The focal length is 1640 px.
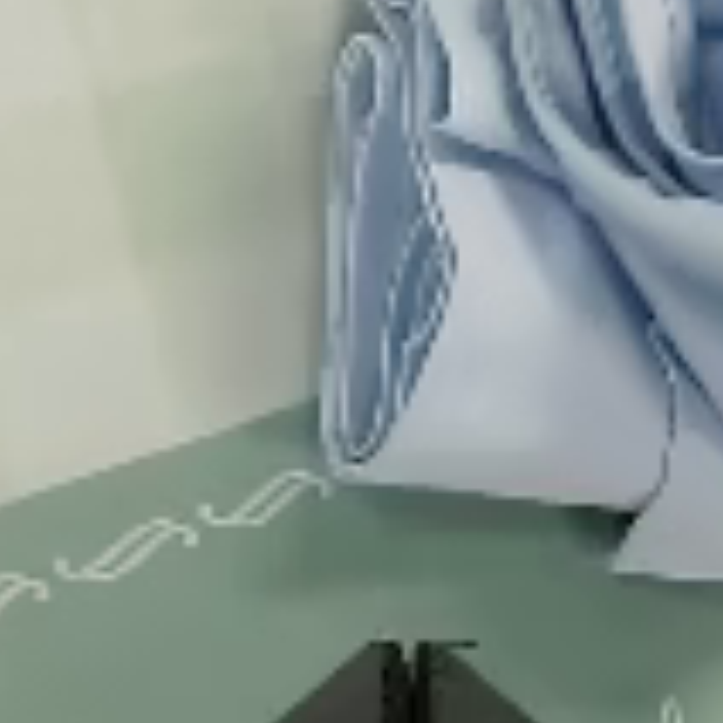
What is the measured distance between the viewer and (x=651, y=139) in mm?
334

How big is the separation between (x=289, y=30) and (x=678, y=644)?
18.2 centimetres

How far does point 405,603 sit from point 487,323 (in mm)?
81

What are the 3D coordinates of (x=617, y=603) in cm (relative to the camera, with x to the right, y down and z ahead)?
(6.4, 6.1, 40.7)

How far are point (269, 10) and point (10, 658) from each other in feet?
0.493

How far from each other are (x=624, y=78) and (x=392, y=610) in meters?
0.131

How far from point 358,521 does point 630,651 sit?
85 mm

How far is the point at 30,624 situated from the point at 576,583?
0.448 feet

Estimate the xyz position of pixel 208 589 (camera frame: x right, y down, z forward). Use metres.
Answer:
(-0.033, 0.050, 0.356)

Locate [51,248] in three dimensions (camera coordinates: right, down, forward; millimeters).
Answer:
(-64, -23, 342)

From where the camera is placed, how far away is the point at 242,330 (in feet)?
1.185

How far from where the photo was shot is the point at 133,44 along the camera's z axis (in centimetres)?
35.1

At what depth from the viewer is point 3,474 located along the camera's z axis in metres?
0.337

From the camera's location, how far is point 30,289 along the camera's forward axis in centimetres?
34.0

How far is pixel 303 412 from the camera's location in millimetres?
368

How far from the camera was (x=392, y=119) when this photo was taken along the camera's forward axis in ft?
1.165

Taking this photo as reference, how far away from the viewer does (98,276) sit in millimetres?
347

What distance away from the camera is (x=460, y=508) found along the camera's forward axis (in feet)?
1.267
